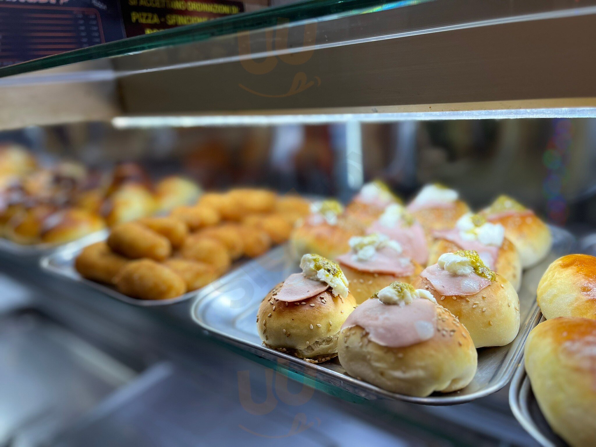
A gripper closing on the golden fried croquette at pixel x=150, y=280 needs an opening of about 38 millimetres.
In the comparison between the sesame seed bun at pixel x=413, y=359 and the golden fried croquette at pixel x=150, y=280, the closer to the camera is the sesame seed bun.
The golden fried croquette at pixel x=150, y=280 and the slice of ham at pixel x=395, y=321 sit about 276 millimetres from each other.
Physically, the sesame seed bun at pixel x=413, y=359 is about 81 millimetres in length.
